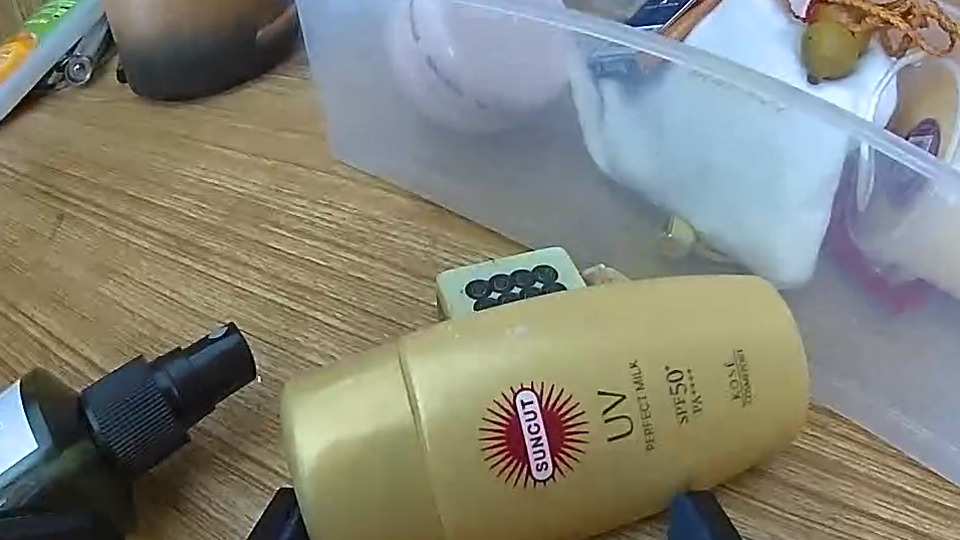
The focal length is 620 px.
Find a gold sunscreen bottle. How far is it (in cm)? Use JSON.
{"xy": [548, 420], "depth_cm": 10.5}
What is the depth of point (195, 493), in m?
0.13
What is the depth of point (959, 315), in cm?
9.7
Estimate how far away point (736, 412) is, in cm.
11.2
